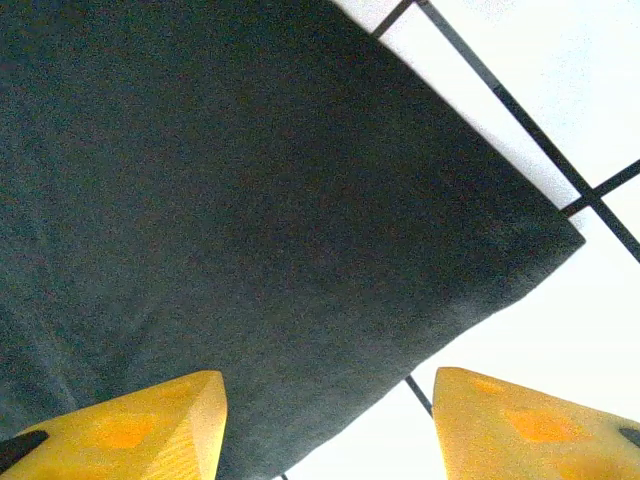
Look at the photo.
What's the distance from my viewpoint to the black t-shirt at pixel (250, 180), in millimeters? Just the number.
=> 188
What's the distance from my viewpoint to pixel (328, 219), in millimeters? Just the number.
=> 177
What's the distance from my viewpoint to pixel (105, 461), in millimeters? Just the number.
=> 57
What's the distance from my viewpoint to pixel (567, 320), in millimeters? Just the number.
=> 145
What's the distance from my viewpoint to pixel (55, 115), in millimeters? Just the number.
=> 236
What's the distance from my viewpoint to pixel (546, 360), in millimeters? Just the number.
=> 150
